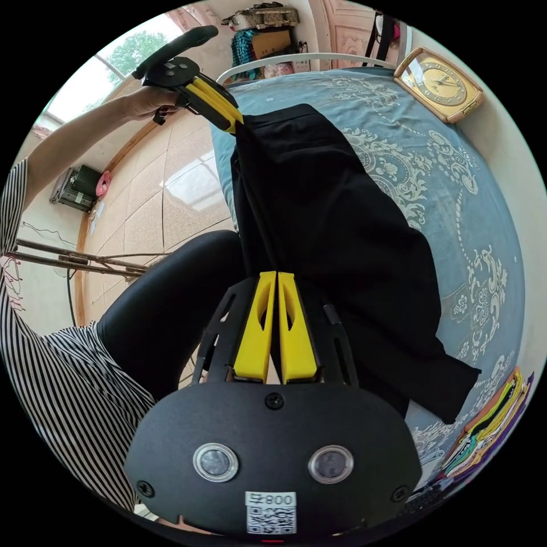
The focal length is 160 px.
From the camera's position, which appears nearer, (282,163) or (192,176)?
(282,163)

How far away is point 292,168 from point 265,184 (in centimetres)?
5.9

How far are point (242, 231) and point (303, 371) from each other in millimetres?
229

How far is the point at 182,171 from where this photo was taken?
3.503ft

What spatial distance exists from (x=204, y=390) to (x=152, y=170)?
2.119 metres

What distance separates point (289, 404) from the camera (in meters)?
0.044

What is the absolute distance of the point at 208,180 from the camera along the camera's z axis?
3.302 feet

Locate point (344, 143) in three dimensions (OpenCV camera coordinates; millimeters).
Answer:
(141, -282, 244)

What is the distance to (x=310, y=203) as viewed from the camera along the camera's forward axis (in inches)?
9.56

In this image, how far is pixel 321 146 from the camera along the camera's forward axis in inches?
9.50

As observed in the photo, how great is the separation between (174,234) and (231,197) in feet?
3.254

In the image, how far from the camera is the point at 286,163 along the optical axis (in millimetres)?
243

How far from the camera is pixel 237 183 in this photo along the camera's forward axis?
0.255 m

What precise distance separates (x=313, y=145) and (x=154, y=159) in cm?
208.4

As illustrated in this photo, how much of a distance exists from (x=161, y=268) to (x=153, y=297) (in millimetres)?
50

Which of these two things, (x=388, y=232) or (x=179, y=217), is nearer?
(x=388, y=232)

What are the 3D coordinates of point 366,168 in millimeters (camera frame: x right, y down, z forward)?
(190, -235, 261)

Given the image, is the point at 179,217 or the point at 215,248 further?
the point at 179,217

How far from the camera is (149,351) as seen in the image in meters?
0.194

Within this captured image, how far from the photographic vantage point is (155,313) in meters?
0.206

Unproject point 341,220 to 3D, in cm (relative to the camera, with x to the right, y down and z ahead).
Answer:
(10.3, -9.3, 23.3)
